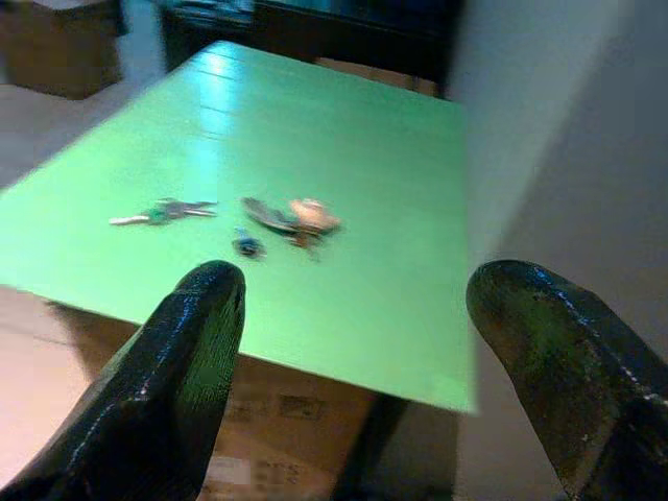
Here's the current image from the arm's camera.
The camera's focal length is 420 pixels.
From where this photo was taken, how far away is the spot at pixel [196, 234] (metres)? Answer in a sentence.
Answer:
In this image, the depth of the spot at pixel [196, 234] is roughly 0.378 m.
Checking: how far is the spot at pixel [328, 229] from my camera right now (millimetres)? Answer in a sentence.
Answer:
Seen from the camera, the spot at pixel [328, 229] lies at a depth of 406 mm.
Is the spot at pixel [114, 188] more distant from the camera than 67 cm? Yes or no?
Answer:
no
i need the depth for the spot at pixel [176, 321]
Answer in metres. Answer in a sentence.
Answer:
The camera sees the spot at pixel [176, 321] at a depth of 0.071 m.
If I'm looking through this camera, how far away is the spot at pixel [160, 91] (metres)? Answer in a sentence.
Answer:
The estimated depth of the spot at pixel [160, 91] from the camera is 0.577 m.
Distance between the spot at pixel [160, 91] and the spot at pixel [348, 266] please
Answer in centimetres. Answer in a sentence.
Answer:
A straight line from the spot at pixel [160, 91] to the spot at pixel [348, 266] would be 39.3 cm long.
